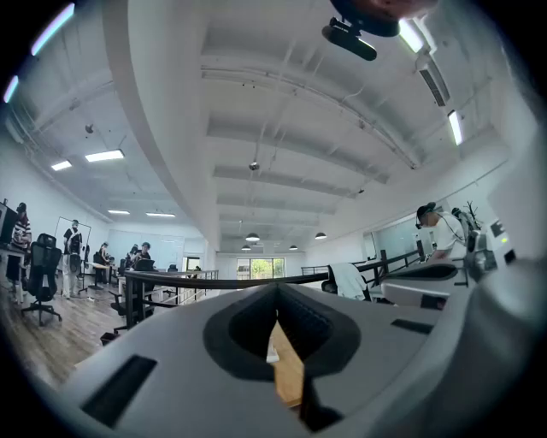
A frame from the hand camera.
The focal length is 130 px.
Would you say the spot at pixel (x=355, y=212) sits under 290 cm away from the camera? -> No
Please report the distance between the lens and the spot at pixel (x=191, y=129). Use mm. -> Approximately 1565 mm.
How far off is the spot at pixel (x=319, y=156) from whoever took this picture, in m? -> Maybe 2.913 m.
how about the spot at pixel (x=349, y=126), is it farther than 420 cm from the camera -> No
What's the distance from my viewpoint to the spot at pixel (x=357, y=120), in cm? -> About 186.3 cm.
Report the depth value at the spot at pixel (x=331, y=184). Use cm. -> The depth is 433.0 cm.
